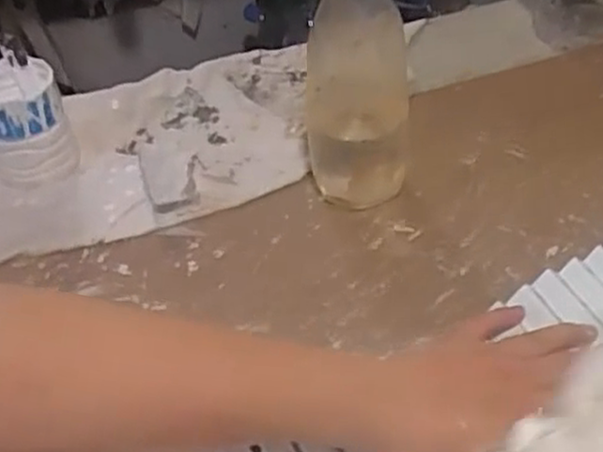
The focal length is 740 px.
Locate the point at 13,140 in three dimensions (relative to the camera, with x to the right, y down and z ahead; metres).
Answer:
(-0.228, -0.069, 0.611)

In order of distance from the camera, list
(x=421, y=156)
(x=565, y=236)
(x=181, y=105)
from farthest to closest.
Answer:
(x=181, y=105), (x=421, y=156), (x=565, y=236)

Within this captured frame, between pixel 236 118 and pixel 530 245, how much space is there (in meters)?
0.296

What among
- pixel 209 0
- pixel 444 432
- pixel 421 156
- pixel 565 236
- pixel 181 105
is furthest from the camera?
pixel 209 0

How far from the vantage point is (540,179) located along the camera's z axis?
0.590 m

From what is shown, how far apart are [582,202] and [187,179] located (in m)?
0.316

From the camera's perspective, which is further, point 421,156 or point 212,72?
point 212,72

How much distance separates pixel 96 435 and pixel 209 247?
0.834 feet

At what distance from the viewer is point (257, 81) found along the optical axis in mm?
730

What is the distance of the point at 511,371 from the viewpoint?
1.328ft

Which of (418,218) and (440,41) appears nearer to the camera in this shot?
(418,218)

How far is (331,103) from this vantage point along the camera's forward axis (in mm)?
559

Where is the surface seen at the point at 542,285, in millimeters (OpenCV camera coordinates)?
(160, 39, 477)

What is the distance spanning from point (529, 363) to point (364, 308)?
0.139m

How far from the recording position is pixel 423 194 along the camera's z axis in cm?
59.5

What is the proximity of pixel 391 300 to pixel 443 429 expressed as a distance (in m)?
0.163

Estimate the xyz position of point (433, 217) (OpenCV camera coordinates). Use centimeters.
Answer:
(10.5, -0.7, 57.6)

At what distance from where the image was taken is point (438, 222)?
1.881 ft

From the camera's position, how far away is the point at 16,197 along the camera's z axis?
2.092 feet

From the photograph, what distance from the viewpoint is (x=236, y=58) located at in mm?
763

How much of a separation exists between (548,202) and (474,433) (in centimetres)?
26.2

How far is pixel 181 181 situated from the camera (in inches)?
23.43

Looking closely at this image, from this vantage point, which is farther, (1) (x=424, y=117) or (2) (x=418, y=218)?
(1) (x=424, y=117)
